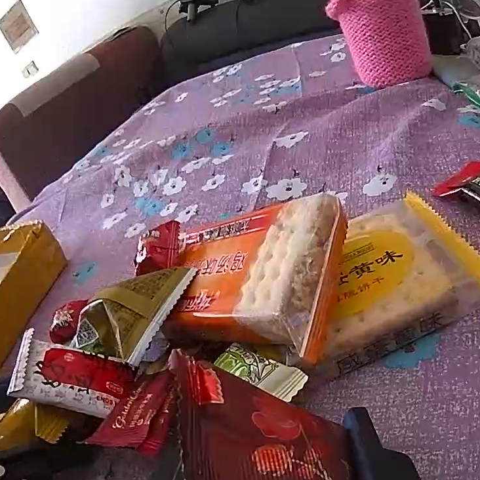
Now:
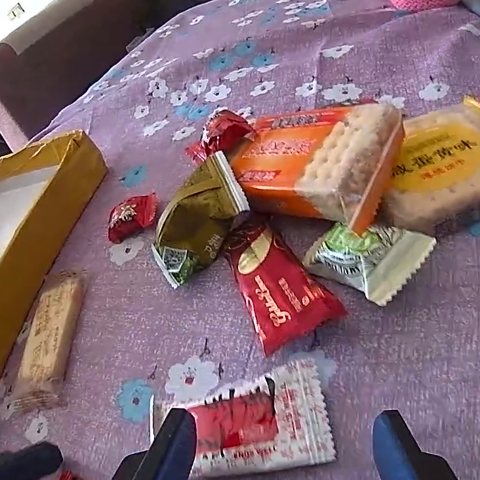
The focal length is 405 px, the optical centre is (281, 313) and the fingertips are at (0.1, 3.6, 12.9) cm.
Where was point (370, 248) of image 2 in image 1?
[240, 381]
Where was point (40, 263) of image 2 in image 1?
out of view
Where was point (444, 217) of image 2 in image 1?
[348, 352]
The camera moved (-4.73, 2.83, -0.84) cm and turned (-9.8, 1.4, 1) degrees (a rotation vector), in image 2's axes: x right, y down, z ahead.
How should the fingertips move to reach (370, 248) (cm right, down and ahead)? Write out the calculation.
Same point in image 1: (240, 381)
Lens distortion: small
With the camera's turn undone = (240, 381) rotated by (9.8, -1.4, -1) degrees = (231, 312)
Shift in x = 231 - 370 = -139 px
Pixels from centre = 231 - 281 = -50 px
Depth = (focal length * move right - pixels from centre * move ahead) / shift = (405 * (-4.73) - (-50) * (-0.84)) / (-139) = (-1915.65 - 42) / (-139) = -1957.65 / (-139) = 14.1 cm
Right of the camera = (x - centre x) * depth / focal length = (370 - 281) * 14.1 / 405 = 3.1 cm
Down from the camera = (y - centre y) * depth / focal length = (248 - 313) * 14.1 / 405 = -2.3 cm
From the fingertips = (right, down, depth) - fingertips = (3.1, -2.3, 14.1) - (0.1, 3.6, 12.9) = (3.0, -5.9, 1.2) cm
Between the fingers? no
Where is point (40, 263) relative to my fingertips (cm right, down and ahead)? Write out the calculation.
Same point in image 1: out of view, so can't triangulate
Estimated depth ~ 24.9 cm
Right of the camera ~ -17.2 cm
Down from the camera ~ -3.6 cm
From the fingertips = (right, down, depth) - fingertips = (-17.2, -3.6, 24.9) - (0.1, 3.6, 12.9) = (-17.3, -7.2, 12.0) cm
Between the fingers? no
